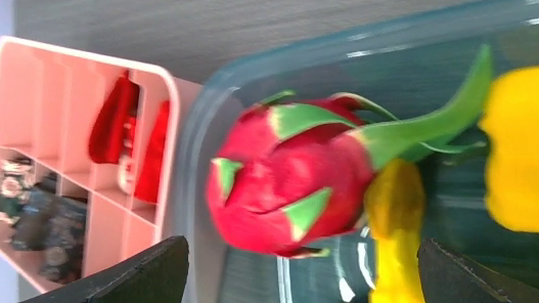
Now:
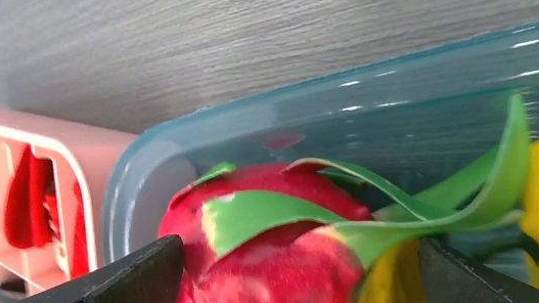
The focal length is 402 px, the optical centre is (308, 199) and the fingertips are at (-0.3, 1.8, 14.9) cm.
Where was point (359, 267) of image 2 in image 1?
[372, 168]
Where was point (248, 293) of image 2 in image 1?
[294, 170]
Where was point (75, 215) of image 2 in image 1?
[151, 133]
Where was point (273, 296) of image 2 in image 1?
[311, 174]
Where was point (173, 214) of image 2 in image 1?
[241, 125]
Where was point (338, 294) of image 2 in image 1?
[354, 186]
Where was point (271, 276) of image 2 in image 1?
[311, 161]
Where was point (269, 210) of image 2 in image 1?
[317, 115]
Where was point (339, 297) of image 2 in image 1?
[355, 189]
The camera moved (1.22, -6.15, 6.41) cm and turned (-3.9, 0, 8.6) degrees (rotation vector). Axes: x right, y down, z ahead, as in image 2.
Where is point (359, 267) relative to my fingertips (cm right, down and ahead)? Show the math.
Match in image 1: (372, 168)
Lens distortion: small
With the camera's turn undone = (372, 168) rotated by (3.9, 0, -8.6) degrees = (365, 131)
Disparity in y = 131 - 267 = -136 px
Pixels from centre = 131 - 199 = -68 px
Depth = (focal length × move down - pixels from centre × move ahead) / disparity = (402 × (-6.15) - (-68) × 6.41) / (-136) = (-2472.3 - (-435.88)) / (-136) = -2036.42 / (-136) = 15.0 cm
Right of the camera = (x - centre x) × depth / focal length = (359 - 308) × 15.0 / 402 = 1.9 cm
Down from the camera = (y - centre y) × depth / focal length = (267 - 199) × 15.0 / 402 = 2.5 cm
Offset = (right, down, depth) - fingertips = (1.9, 2.5, 15.0) - (-0.3, 1.8, 14.9) = (2.2, 0.7, 0.1) cm
Between the fingers? maybe
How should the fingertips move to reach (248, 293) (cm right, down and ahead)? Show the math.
Match in image 1: (294, 170)
Lens distortion: small
With the camera's turn undone = (294, 170) rotated by (3.9, 0, -8.6) degrees = (288, 145)
Disparity in y = 145 - 293 = -148 px
Pixels from centre = 145 - 199 = -54 px
Depth = (focal length × move down - pixels from centre × move ahead) / disparity = (402 × (-6.15) - (-54) × 6.41) / (-148) = (-2472.3 - (-346.14)) / (-148) = -2126.16 / (-148) = 14.4 cm
Right of the camera = (x - centre x) × depth / focal length = (248 - 308) × 14.4 / 402 = -2.1 cm
Down from the camera = (y - centre y) × depth / focal length = (293 - 199) × 14.4 / 402 = 3.4 cm
Offset = (right, down, depth) - fingertips = (-2.1, 3.4, 14.4) - (-0.3, 1.8, 14.9) = (-1.8, 1.6, -0.5) cm
Between the fingers? yes
